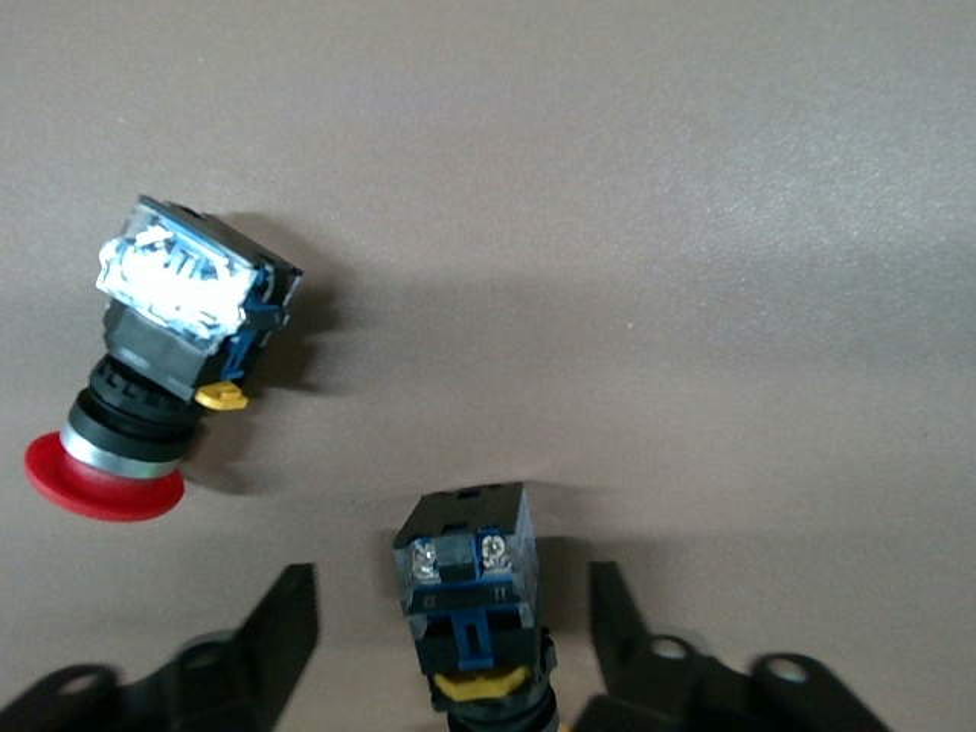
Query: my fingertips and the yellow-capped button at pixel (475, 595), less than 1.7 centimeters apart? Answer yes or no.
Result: No
